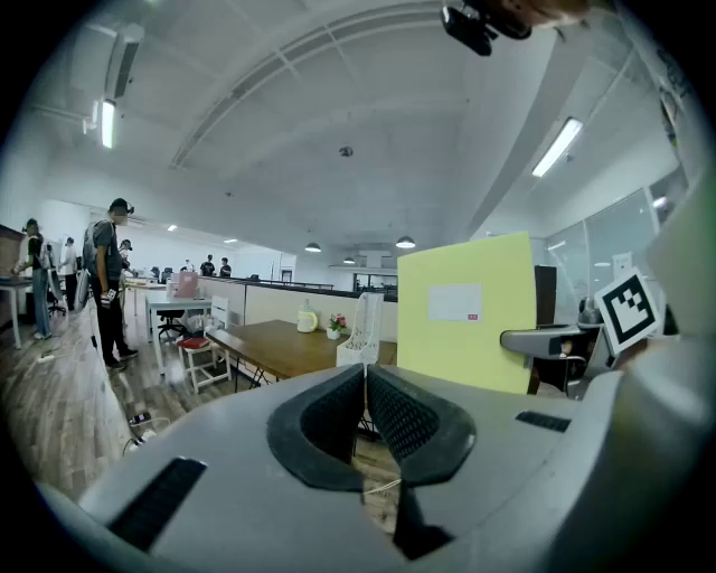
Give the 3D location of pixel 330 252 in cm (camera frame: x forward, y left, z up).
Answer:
(665.7, 122.0, 127.9)

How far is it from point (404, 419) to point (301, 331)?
43.27 inches

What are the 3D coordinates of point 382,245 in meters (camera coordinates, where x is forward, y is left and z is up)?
(6.320, -0.806, 1.471)

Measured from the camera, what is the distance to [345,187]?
351.8 cm

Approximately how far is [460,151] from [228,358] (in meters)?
4.325

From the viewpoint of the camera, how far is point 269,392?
6.7 centimetres

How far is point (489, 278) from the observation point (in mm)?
202

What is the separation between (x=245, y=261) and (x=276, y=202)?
2620mm

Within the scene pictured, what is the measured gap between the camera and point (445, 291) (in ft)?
0.768

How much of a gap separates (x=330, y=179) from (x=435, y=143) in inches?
86.27

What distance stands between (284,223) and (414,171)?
411.9 centimetres

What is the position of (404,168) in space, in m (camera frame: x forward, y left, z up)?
(2.806, -0.829, 2.213)

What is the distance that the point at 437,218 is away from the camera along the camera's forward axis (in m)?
4.338

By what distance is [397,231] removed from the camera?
5324 mm

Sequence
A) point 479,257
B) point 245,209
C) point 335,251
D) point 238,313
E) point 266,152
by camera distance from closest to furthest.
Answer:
point 479,257 → point 238,313 → point 266,152 → point 245,209 → point 335,251

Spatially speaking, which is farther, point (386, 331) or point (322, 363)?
point (386, 331)

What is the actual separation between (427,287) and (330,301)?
37.95 inches

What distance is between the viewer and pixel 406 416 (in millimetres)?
67

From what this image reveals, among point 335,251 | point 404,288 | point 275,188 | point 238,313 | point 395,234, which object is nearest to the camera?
point 404,288

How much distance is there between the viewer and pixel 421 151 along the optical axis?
7.760ft

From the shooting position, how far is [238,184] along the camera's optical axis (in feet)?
10.466

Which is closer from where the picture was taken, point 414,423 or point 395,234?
point 414,423

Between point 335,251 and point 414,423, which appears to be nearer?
point 414,423
